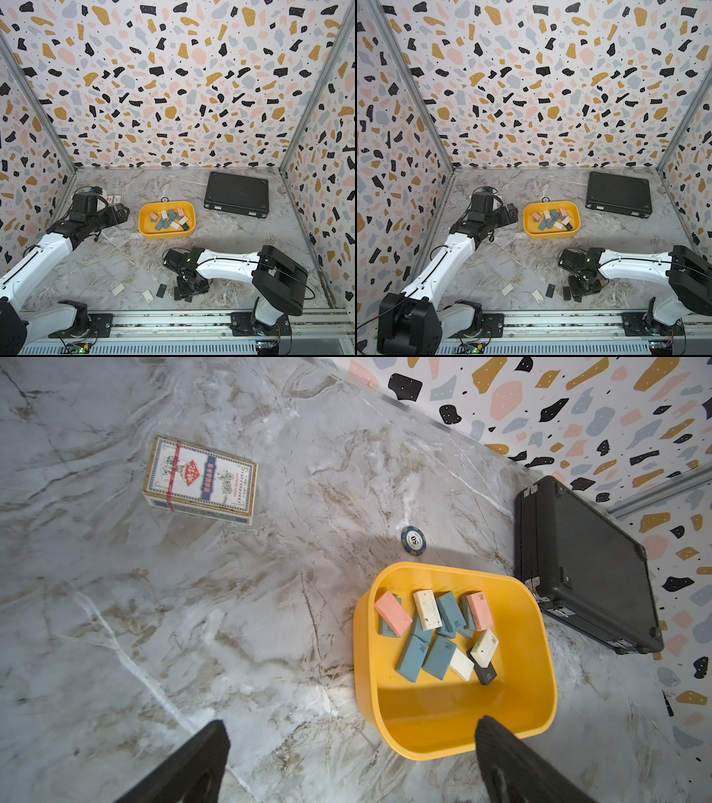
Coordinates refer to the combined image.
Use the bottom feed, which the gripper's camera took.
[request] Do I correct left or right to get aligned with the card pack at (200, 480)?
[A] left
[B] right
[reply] A
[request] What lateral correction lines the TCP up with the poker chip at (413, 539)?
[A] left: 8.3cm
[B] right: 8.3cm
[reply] B
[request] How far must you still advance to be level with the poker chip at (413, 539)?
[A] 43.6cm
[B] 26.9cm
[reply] B
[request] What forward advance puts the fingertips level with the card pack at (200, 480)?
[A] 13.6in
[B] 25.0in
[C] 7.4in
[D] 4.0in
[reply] C
